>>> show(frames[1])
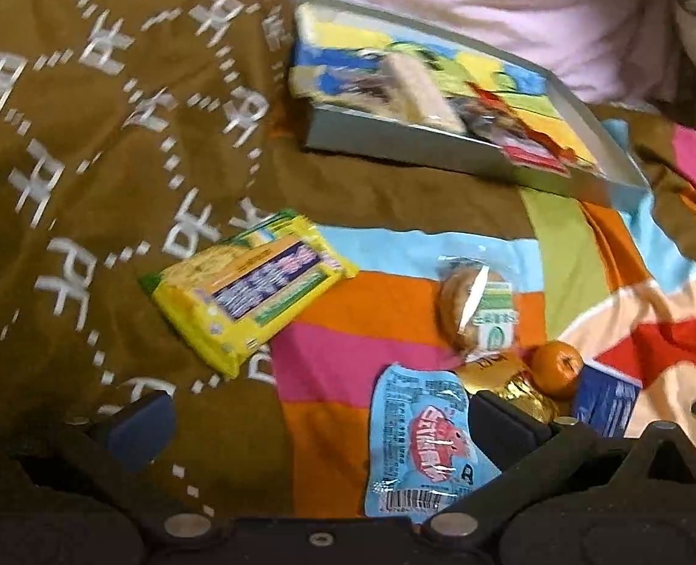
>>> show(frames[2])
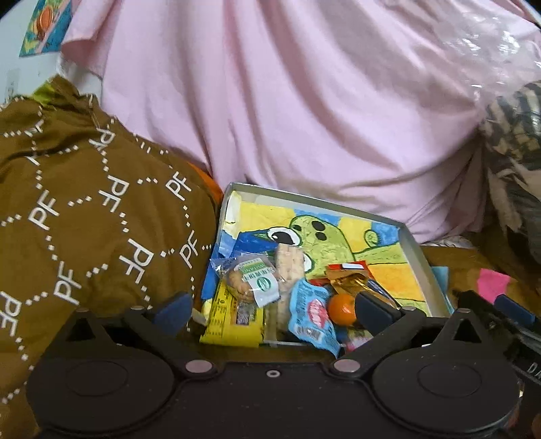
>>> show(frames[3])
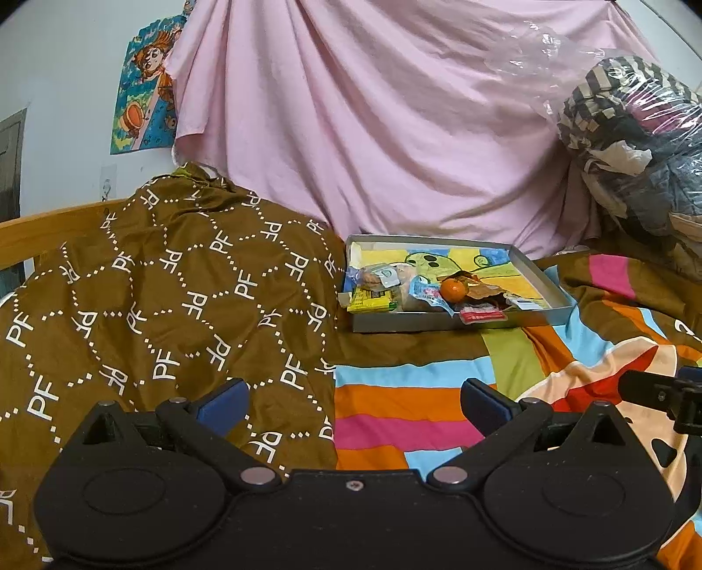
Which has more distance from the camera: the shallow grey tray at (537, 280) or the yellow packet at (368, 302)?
shallow grey tray
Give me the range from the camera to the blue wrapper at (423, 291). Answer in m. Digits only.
0.432
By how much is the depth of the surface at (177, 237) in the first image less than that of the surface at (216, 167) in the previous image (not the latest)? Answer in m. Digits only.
0.159
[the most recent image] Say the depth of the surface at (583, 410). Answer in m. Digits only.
0.312
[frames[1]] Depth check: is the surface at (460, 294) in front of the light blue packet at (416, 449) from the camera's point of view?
No
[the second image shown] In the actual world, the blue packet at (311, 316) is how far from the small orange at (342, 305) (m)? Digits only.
0.038
